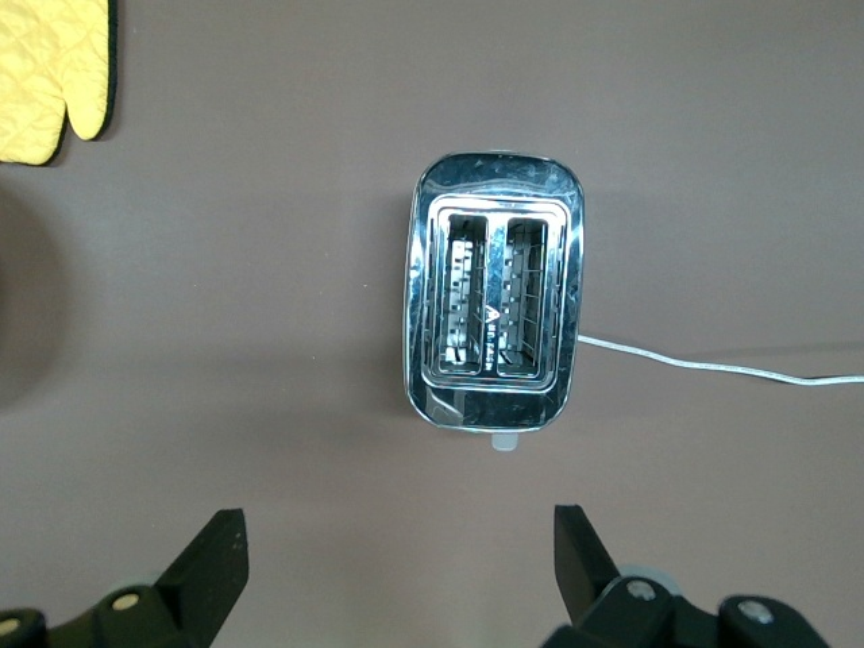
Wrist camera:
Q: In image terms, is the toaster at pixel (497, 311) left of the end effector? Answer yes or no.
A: No
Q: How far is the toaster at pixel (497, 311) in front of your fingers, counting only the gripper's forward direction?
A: Looks like 12.1 inches.
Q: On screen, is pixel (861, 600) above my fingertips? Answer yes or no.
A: No.
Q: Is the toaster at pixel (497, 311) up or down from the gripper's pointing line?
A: It's up in the gripper's frame.
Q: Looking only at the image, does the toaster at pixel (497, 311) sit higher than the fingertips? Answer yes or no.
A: Yes.
